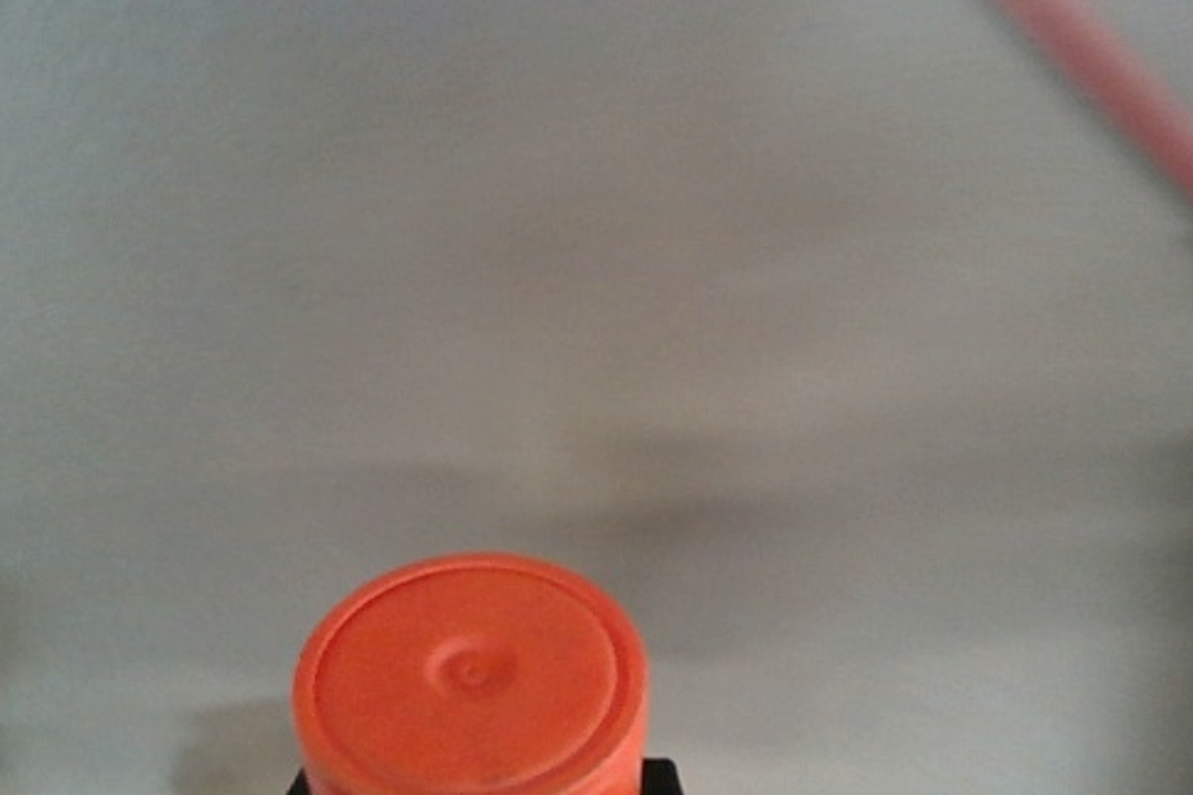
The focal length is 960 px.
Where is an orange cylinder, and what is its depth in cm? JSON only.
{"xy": [468, 697], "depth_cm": 11.9}
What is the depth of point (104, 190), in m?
0.15
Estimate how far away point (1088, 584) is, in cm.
17.6
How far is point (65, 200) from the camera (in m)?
0.15
